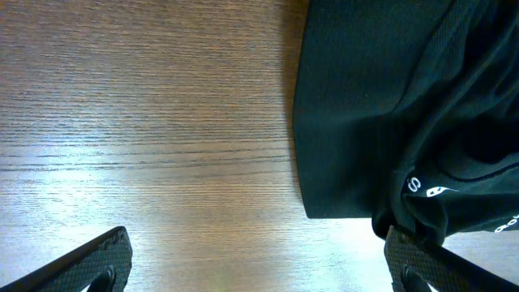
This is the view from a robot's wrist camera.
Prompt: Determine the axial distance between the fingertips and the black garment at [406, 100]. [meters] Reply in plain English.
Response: To be level with the black garment at [406, 100], the gripper must still advance 0.065 meters.

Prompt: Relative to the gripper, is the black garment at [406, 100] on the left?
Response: no

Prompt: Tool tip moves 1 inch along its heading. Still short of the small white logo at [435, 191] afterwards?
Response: yes

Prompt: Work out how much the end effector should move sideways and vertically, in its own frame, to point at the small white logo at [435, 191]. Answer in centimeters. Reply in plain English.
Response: To center the small white logo at [435, 191] on the tool axis, the gripper moves 10.7 centimeters to the right and 2.2 centimeters down.

